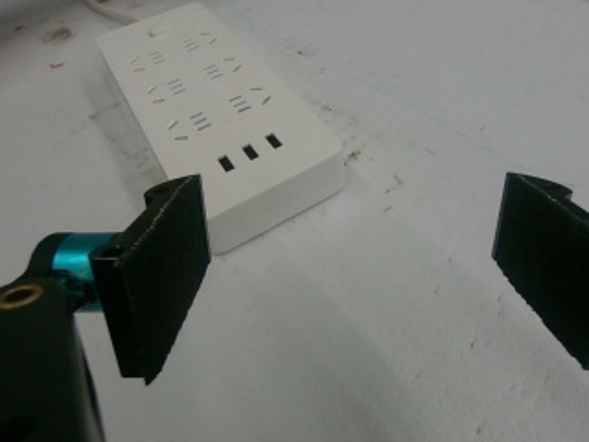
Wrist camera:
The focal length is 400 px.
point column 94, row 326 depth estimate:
19.7 cm
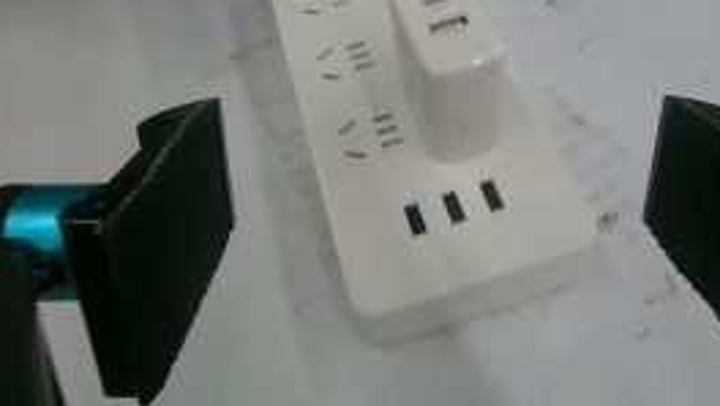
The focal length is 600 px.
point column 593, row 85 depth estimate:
25.8 cm
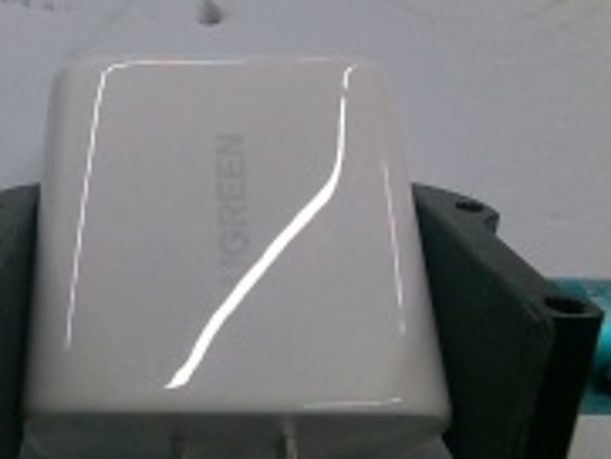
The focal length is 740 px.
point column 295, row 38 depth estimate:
13.8 cm
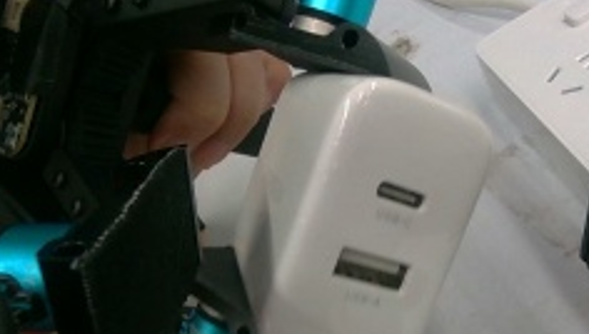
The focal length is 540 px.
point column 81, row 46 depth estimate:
15.1 cm
